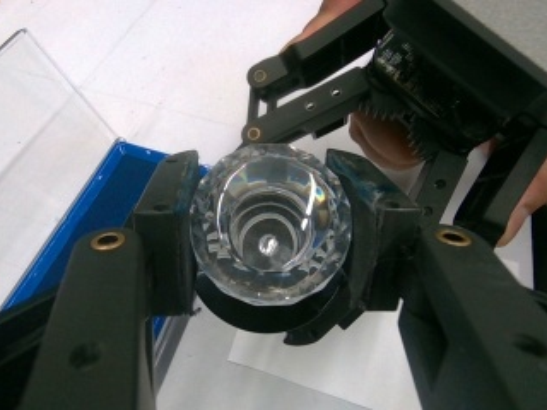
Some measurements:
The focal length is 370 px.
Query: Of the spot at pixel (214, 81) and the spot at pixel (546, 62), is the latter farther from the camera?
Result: no
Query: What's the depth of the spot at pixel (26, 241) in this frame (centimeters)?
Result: 22.0 cm
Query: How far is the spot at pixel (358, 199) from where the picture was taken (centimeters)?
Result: 9.0 cm
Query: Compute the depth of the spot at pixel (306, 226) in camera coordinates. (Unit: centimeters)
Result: 8.9 cm
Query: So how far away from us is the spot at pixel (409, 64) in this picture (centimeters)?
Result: 12.9 cm
